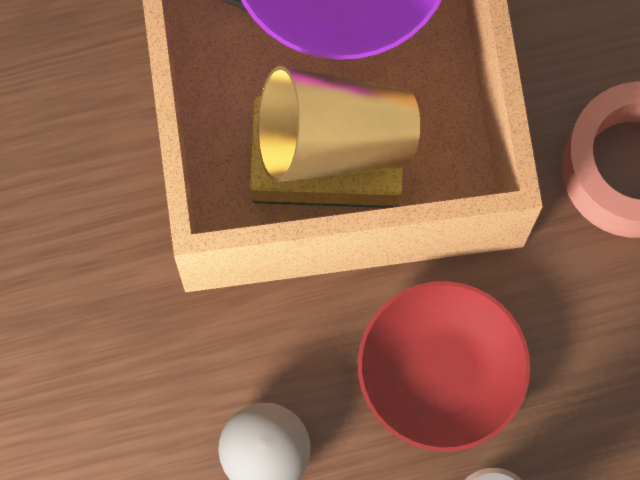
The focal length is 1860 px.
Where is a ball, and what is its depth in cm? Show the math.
Location: (264, 444)
Edge pixels: (219, 441), (309, 441)
Span in pixels = 309 - 219 = 90 px
Physical span ≈ 6.5 cm
Distance = focal length * physical span / span in pixels = 1860 * 6.5 / 90 = 134.3 cm
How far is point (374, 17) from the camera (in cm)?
137.6
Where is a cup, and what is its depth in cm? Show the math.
Location: (333, 125)
Edge pixels: (258, 124), (419, 124)
Span in pixels = 419 - 258 = 161 px
Physical span ≈ 12.0 cm
Distance = focal length * physical span / span in pixels = 1860 * 12.0 / 161 = 138.6 cm
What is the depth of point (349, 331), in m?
1.402
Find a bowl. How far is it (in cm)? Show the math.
Location: (443, 366)
Edge pixels: (383, 305), (504, 427)
Span in pixels = sqrt((504 - 383)^2 + (427 - 305)^2) = 172 px
Physical span ≈ 12.6 cm
Distance = focal length * physical span / span in pixels = 1860 * 12.6 / 172 = 136.3 cm
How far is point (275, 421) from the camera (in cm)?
132.4
